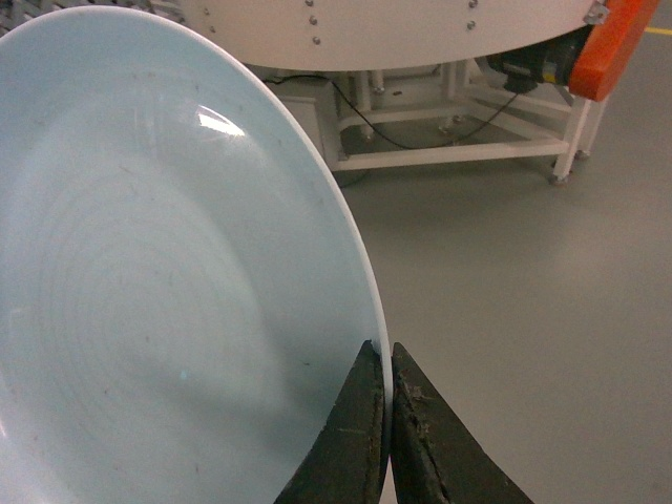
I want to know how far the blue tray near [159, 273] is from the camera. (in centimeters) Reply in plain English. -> The range from the camera to the blue tray near [159, 273] is 12.8 cm.
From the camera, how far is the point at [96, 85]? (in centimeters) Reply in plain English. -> From the lens, the point at [96, 85] is about 12.6 cm away.
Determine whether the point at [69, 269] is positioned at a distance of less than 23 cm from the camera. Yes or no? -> yes
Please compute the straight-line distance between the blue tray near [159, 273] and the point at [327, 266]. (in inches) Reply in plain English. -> Going straight from the blue tray near [159, 273] to the point at [327, 266] covers 2.3 in.
